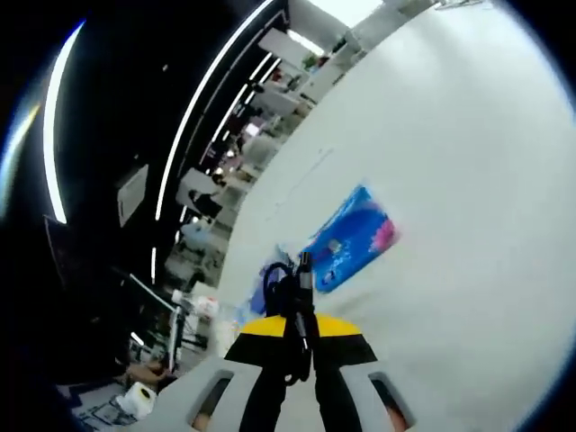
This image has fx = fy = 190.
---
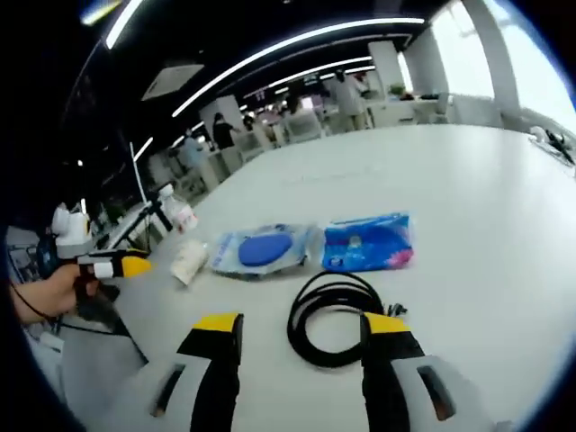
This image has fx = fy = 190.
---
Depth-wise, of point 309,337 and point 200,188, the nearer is point 309,337.
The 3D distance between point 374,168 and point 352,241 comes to 1.0 feet.
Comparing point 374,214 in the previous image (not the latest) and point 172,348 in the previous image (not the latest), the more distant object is point 172,348 in the previous image (not the latest).
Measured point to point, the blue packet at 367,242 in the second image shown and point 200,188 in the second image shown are 14.9 feet apart.
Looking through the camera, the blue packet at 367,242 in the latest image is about 0.9 feet away.
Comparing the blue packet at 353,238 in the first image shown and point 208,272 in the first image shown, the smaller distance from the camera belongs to the blue packet at 353,238 in the first image shown.
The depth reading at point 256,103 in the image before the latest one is 7.8 feet.
